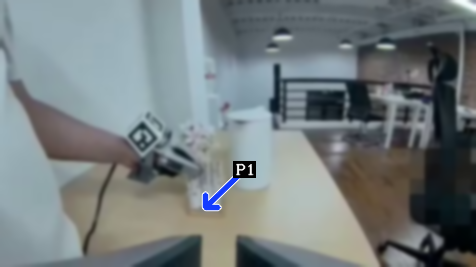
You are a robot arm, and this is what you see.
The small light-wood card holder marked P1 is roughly 8.7 cm across.
